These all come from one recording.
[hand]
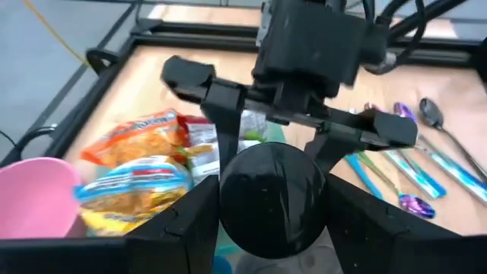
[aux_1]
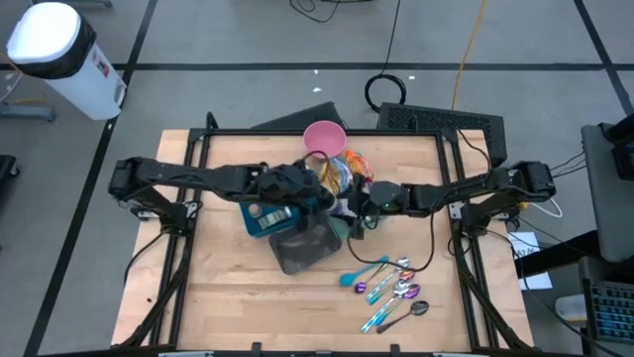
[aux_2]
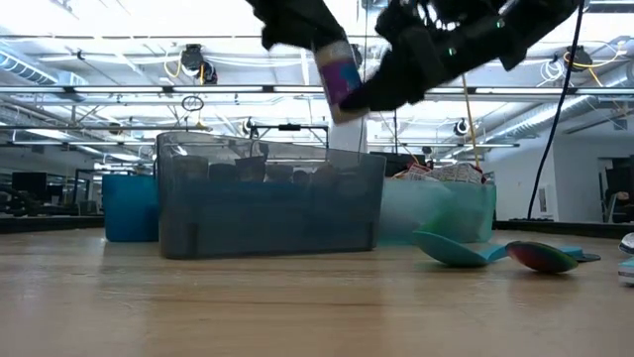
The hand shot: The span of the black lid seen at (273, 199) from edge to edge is 4 centimeters.
